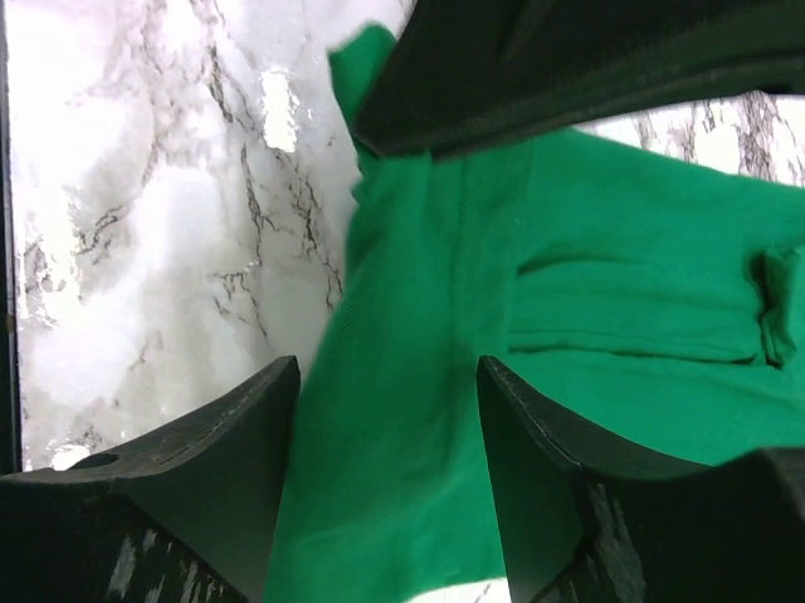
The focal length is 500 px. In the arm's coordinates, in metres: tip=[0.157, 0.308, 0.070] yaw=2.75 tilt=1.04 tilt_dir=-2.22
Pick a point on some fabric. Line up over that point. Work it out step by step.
Fabric: pixel (627, 275)
Going straight down, the gripper lands at: (383, 369)
Error right in the image ≈ 0.138 m
Error up in the image ≈ 0.043 m
Image right, in the arm's axes = (cos(yaw), sin(yaw)) = (cos(2.75), sin(2.75)) = (-0.924, 0.382)
Image up, in the arm's axes = (-sin(yaw), cos(yaw)) = (-0.382, -0.924)
Move = error right × image right + error up × image up = 0.138 × (-0.924, 0.382) + 0.043 × (-0.382, -0.924) = (-0.144, 0.013) m
Target = tip + move = (0.157, 0.308) + (-0.144, 0.013) = (0.013, 0.321) m
Distance to move = √((-0.144)² + 0.013²) = 0.145 m
Lined up before the move (within 0.02 m)? 0.145 ≥ 0.02, so no
